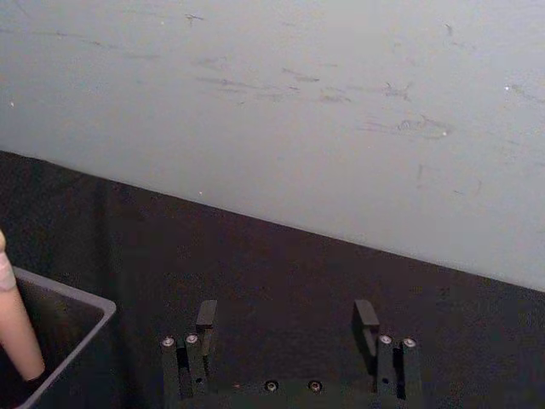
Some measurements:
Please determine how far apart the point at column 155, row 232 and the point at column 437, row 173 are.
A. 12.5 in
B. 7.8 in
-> A
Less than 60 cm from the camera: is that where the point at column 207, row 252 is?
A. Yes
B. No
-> A
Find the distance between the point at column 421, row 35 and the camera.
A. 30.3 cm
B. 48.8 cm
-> A
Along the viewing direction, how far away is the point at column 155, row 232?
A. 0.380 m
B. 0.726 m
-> A
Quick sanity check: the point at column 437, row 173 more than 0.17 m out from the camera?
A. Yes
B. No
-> A
